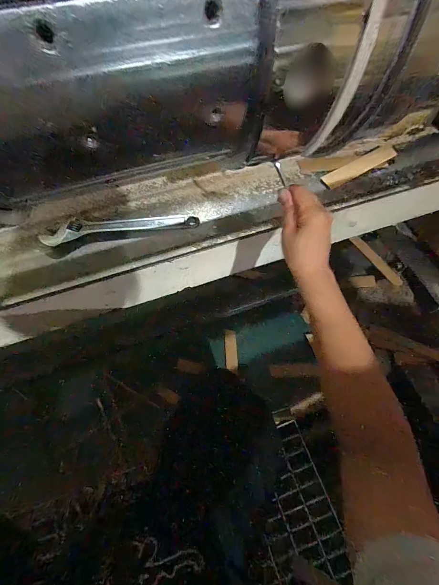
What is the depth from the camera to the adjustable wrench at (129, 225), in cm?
53.7
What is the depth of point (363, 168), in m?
0.62
